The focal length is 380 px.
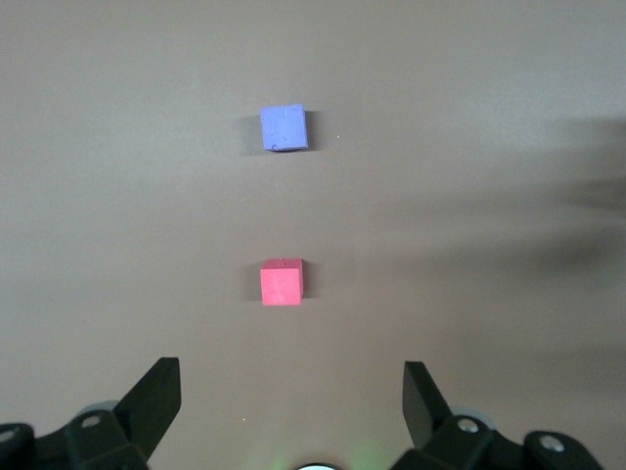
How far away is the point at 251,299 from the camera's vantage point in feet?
2.154

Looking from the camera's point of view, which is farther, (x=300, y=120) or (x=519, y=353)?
(x=519, y=353)

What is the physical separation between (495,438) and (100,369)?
76.4cm

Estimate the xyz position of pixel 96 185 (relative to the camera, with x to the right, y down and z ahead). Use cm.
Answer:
(-36.7, -8.9, 62.8)

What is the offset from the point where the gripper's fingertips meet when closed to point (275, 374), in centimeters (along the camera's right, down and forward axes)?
(-6.3, 18.2, 51.8)

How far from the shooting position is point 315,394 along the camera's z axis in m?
0.687

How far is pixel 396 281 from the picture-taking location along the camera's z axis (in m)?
0.641

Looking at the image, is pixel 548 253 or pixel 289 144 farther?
pixel 548 253

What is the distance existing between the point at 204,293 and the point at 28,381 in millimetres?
387

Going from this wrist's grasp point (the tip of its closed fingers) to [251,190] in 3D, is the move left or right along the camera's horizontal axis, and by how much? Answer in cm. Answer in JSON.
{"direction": "left", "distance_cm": 9.5}

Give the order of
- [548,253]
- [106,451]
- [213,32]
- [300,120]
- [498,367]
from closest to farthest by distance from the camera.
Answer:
1. [106,451]
2. [300,120]
3. [213,32]
4. [548,253]
5. [498,367]

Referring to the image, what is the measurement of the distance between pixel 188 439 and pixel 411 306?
48.9 cm

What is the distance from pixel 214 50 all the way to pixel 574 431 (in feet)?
2.953

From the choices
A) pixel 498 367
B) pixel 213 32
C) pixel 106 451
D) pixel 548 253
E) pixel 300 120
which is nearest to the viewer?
pixel 106 451

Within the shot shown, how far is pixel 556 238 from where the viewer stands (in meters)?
0.618

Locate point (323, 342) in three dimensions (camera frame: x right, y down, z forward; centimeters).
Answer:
(1.3, 18.1, 66.7)

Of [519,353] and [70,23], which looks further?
[519,353]

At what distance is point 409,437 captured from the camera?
2.284ft

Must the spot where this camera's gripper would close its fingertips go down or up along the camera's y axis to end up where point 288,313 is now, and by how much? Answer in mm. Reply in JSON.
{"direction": "down", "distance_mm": 67}

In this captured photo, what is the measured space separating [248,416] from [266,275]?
29.9cm

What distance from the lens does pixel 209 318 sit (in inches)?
26.24

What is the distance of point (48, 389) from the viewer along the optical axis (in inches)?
27.76

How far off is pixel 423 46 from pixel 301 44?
18.4 centimetres

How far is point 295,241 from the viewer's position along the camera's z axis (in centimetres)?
63.4

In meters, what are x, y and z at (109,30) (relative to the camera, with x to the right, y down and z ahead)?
(-0.320, -0.322, 0.581)

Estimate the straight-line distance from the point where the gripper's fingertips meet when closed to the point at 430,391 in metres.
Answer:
0.063

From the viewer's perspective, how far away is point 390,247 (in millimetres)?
631
